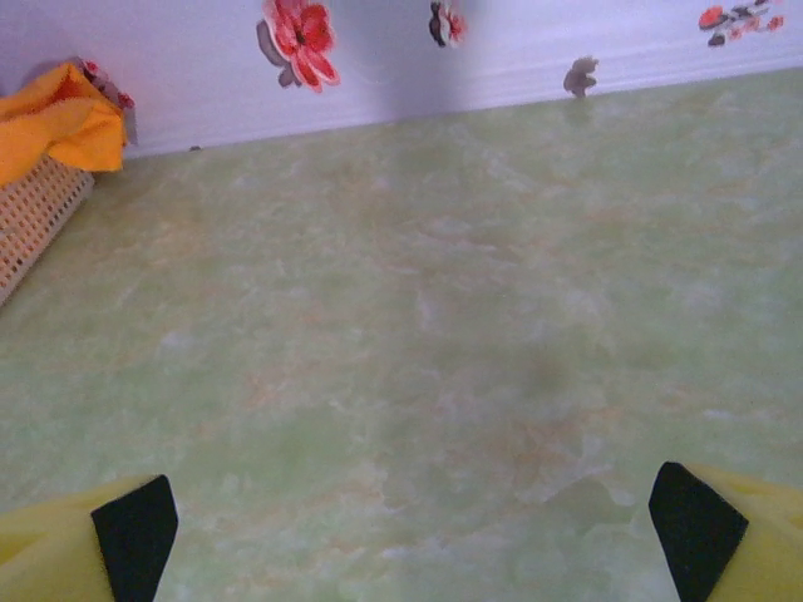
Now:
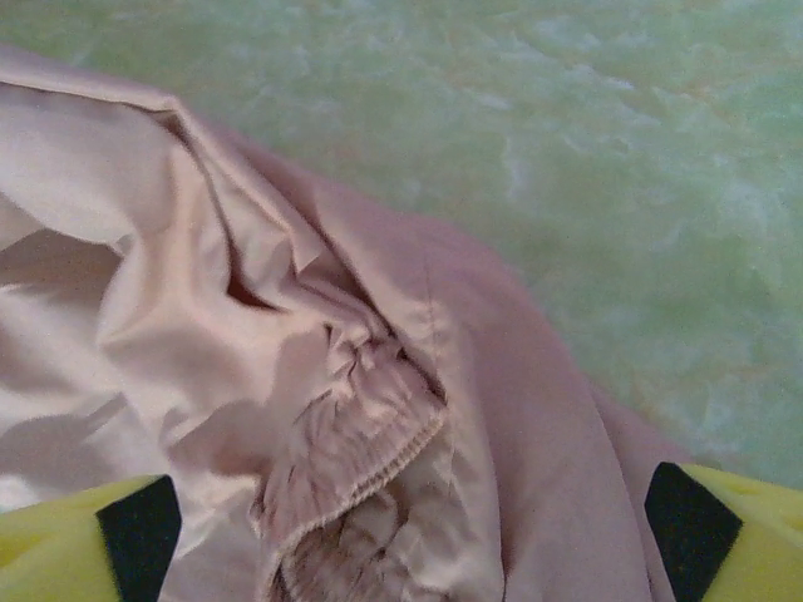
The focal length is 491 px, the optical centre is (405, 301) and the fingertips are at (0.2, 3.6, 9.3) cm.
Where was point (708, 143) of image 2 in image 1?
[550, 272]
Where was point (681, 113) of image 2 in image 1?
[530, 257]
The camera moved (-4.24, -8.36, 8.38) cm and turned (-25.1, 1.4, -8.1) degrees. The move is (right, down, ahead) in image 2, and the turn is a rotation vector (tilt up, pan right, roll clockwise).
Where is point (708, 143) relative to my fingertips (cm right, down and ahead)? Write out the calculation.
In image 1: (550, 272)
Lens distortion: small
Without the rotation = (550, 272) rotated by (25.1, -1.4, 8.1) degrees = (573, 61)
Disparity in x = 573 - 708 = -135 px
Pixels from centre = 573 - 405 = 168 px
Depth = (focal length * move right - pixels from centre * move ahead) / disparity = (491 * (-4.24) - 168 * 8.38) / (-135) = (-2081.84 - 1407.84) / (-135) = -3489.68 / (-135) = 25.8 cm
Right of the camera: about 16.1 cm
Down from the camera: about -8.5 cm
From the fingertips = (right, down, depth) - fingertips = (16.1, -8.5, 25.8) - (0.2, 3.6, 9.3) = (15.9, -12.1, 16.5) cm
Would closing now pinch that exact spot? no
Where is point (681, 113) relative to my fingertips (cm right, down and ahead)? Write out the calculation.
In image 1: (530, 257)
Lens distortion: small
Without the rotation = (530, 257) rotated by (25.1, -1.4, 8.1) degrees = (556, 38)
Disparity in x = 556 - 681 = -125 px
Pixels from centre = 556 - 405 = 151 px
Depth = (focal length * move right - pixels from centre * move ahead) / disparity = (491 * (-4.24) - 151 * 8.38) / (-125) = (-2081.84 - 1265.38) / (-125) = -3347.22 / (-125) = 26.8 cm
Right of the camera: about 15.3 cm
Down from the camera: about -10.4 cm
From the fingertips = (right, down, depth) - fingertips = (15.3, -10.4, 26.8) - (0.2, 3.6, 9.3) = (15.1, -14.0, 17.5) cm
Would closing now pinch that exact spot? no
